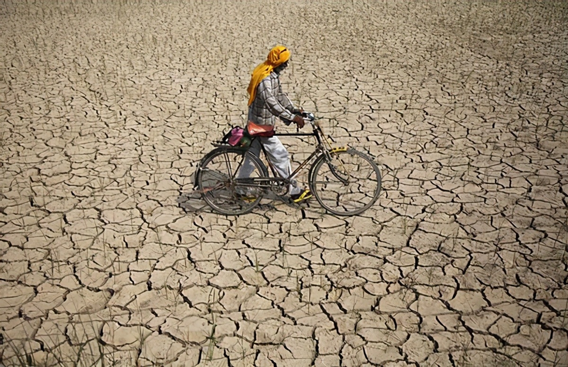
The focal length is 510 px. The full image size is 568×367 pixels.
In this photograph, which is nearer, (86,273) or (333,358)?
(333,358)

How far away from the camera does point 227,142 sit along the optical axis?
459 centimetres

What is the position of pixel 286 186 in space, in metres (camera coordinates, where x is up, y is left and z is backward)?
(-0.02, -0.02, -4.79)

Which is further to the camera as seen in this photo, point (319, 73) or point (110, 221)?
point (319, 73)

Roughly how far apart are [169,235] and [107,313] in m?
1.04

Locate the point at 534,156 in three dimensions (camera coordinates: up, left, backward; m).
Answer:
(0.30, -2.82, -5.80)

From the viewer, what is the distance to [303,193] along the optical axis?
4.91 m

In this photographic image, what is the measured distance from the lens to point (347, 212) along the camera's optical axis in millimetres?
4855

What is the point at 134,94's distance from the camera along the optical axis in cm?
779

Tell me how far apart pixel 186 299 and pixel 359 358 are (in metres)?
1.38

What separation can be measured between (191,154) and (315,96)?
2.42 m

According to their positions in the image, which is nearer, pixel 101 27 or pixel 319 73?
pixel 319 73

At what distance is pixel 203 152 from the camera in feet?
20.2

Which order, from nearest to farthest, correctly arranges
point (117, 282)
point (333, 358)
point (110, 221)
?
point (333, 358)
point (117, 282)
point (110, 221)

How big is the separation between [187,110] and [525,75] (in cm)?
529

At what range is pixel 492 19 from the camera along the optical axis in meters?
11.3

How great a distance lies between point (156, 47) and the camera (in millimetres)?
9930

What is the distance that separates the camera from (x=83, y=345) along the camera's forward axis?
349 cm

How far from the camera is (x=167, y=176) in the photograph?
563 centimetres

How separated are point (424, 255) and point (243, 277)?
1.54 m

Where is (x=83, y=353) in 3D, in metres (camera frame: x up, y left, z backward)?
(-1.14, 1.34, -3.43)

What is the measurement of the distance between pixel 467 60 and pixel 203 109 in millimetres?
4745

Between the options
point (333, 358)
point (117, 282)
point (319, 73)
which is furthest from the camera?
point (319, 73)
